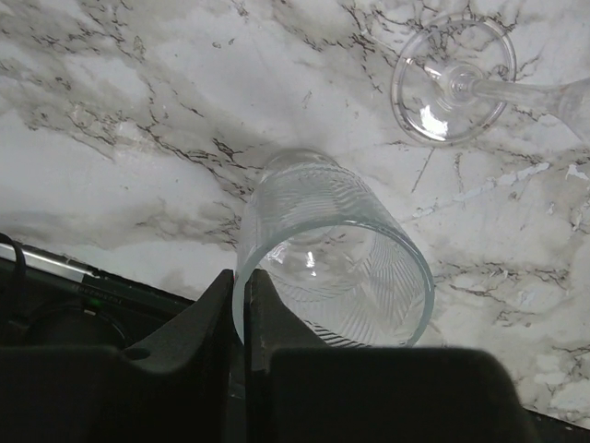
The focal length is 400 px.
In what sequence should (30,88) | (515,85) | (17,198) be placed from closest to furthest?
(30,88) < (17,198) < (515,85)

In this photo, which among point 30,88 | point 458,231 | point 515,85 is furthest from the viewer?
point 458,231

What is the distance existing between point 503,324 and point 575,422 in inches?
5.70

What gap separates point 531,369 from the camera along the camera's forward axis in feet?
1.080

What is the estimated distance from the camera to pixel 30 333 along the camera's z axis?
8.31 inches

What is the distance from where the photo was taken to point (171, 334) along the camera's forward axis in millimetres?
83

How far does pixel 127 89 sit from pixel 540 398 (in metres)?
0.389

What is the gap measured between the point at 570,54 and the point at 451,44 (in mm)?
70

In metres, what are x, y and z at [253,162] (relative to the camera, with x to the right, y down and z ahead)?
(-0.024, -0.033, 0.228)

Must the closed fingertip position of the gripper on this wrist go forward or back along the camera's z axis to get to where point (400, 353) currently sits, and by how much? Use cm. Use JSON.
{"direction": "back", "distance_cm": 11.4}

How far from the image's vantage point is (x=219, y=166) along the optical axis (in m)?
0.225

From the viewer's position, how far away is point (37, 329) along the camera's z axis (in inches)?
8.23

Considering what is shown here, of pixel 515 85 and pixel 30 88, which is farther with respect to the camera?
pixel 515 85

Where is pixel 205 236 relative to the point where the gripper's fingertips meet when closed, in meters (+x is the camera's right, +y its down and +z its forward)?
(-0.035, -0.011, 0.093)

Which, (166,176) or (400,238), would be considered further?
(166,176)

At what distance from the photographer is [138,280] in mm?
245

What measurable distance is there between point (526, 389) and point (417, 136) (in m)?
0.243

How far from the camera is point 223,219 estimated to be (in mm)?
238

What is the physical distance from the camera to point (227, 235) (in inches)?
9.55

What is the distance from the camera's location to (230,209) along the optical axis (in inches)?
9.31

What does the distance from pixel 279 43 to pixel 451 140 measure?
0.114 meters

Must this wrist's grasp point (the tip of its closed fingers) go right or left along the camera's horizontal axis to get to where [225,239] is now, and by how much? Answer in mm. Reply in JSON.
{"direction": "left", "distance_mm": 23}

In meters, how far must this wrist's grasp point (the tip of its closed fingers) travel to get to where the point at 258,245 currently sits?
0.026

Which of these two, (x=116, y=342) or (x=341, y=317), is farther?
(x=116, y=342)

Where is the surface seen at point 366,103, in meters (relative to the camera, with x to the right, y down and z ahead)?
(0.039, -0.065, 0.225)

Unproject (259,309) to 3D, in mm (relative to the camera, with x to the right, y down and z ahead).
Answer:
(-9, 22, 98)

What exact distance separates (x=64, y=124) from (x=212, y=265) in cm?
11.6
